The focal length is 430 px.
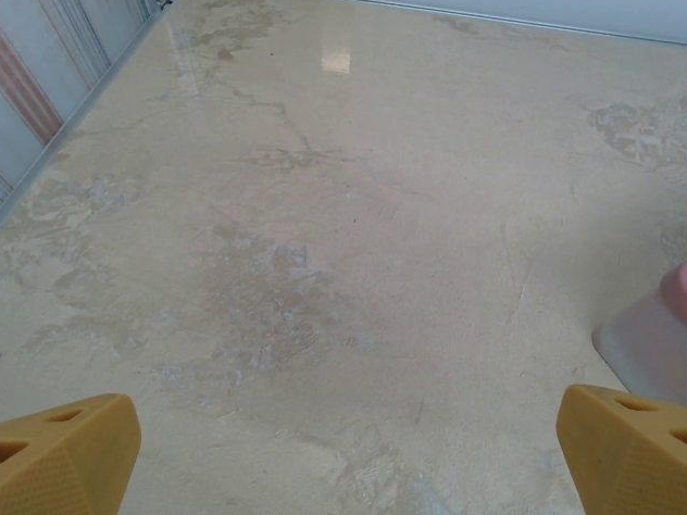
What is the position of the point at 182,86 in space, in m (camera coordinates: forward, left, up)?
(0.394, 0.151, 0.159)

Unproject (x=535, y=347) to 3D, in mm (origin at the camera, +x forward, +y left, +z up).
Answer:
(273, -123, -58)

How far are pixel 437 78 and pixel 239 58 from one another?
0.196m

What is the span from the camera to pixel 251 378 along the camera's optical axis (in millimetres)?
255

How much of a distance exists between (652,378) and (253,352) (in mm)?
233

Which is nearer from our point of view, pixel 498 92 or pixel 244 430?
pixel 244 430

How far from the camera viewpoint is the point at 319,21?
458mm

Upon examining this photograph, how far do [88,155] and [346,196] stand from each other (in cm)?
21.3

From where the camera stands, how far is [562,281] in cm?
30.0

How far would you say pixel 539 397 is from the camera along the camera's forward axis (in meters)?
0.256

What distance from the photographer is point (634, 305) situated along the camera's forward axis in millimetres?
242

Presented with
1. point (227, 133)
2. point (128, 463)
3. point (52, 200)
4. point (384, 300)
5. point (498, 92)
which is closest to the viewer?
point (128, 463)

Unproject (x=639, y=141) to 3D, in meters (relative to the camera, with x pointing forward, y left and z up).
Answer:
(0.381, -0.267, 0.104)

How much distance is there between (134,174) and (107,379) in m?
0.164

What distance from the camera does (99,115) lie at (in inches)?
14.53

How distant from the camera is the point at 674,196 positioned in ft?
1.143

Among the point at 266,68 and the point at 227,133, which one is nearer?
the point at 227,133

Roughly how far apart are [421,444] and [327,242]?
0.478ft

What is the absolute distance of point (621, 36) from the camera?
18.66 inches

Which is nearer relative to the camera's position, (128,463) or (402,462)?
(128,463)

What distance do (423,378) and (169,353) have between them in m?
0.156

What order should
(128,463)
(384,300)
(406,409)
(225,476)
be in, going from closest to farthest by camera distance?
(128,463) → (225,476) → (406,409) → (384,300)

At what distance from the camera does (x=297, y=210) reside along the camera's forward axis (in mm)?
323
